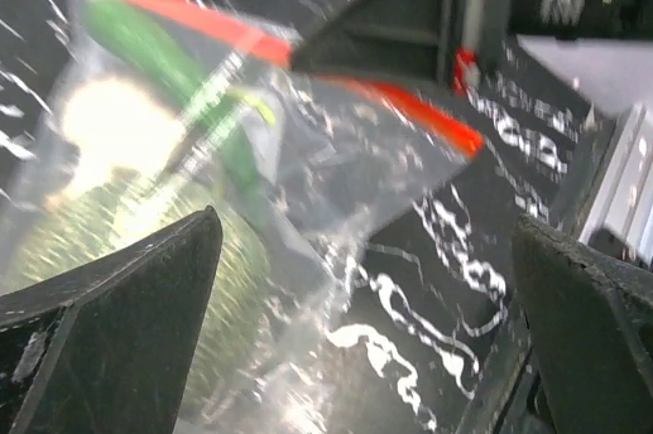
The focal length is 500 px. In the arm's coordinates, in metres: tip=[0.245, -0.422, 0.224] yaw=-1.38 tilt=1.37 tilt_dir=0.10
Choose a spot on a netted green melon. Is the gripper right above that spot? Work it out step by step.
Netted green melon: at (104, 221)
Spot straight below the gripper: (236, 328)
Error right in the image: about -0.091 m
Error up in the image: about 0.059 m
Image right, in the arm's axes = (cos(yaw), sin(yaw)) = (cos(-1.38), sin(-1.38)) = (0.190, -0.982)
Image up, in the arm's axes = (-sin(yaw), cos(yaw)) = (0.982, 0.190)
Move = error right * image right + error up * image up = -0.091 * (0.190, -0.982) + 0.059 * (0.982, 0.190) = (0.041, 0.101) m
Goal = tip + move = (0.245, -0.422) + (0.041, 0.101) = (0.286, -0.321) m
Distance to move = sqrt(0.041^2 + 0.101^2) = 0.109 m
Lined up (within 0.02 m)? 0.109 >= 0.02, so no
